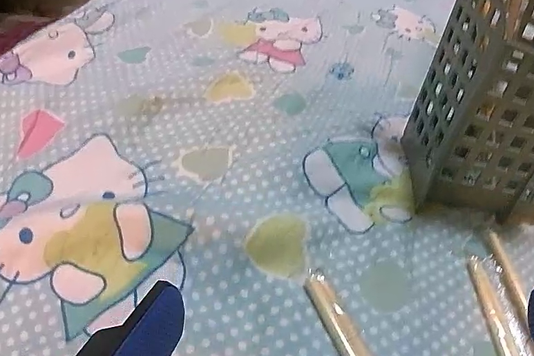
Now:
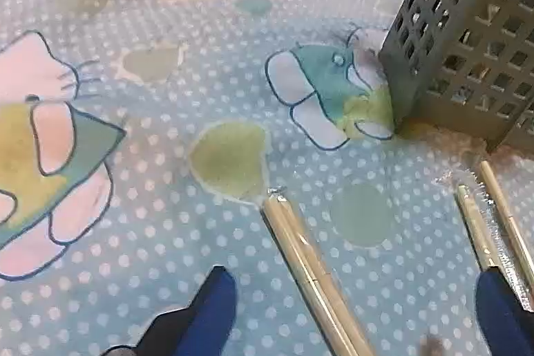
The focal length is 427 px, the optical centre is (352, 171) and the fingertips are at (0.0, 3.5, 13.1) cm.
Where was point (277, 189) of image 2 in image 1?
[316, 268]
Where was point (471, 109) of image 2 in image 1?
[480, 188]
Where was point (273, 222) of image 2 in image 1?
[314, 296]
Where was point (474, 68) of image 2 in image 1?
[479, 155]
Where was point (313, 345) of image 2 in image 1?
out of view
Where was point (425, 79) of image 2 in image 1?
[437, 167]
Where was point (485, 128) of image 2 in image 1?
[494, 203]
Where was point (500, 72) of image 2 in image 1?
[502, 156]
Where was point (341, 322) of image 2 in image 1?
out of view
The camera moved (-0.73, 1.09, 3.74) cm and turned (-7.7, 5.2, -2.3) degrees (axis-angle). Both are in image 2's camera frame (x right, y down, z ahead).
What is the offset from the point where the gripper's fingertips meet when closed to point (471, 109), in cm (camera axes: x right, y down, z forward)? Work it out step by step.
In image 1: (480, 188)
Lens distortion: small
Corrected for the turn = (480, 188) rotated by (7.7, -5.2, 2.3) degrees = (439, 135)
Disparity in x = 439 − 471 = -32 px
Pixels from centre = 439 − 352 = 87 px
Depth = (focal length × move right − pixels from centre × move ahead) ÷ disparity = (427 × (-0.73) − 87 × 3.74) ÷ (-32) = (-311.71 − 325.38) ÷ (-32) = -637.09 ÷ (-32) = 19.9 cm
Right of the camera ≈ 5.7 cm
Down from the camera ≈ -3.0 cm
From the fingertips = (right, down, depth) − fingertips = (5.7, -3.0, 19.9) − (0.0, 3.5, 13.1) = (5.7, -6.5, 6.8) cm
If I closed now, would that point be between the fingertips? no
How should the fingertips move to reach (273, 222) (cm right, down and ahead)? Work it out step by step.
In image 1: (314, 296)
Lens distortion: too large to triangulate
Depth ≈ 13.9 cm
Right of the camera = (x − centre x) × depth ÷ focal length = (273 − 352) × 13.9 ÷ 427 = -2.6 cm
Down from the camera = (y − centre y) × depth ÷ focal length = (222 − 171) × 13.9 ÷ 427 = 1.7 cm
From the fingertips = (right, down, depth) − fingertips = (-2.6, 1.7, 13.9) − (0.0, 3.5, 13.1) = (-2.6, -1.8, 0.8) cm
If I closed now, would that point be between the fingertips? maybe
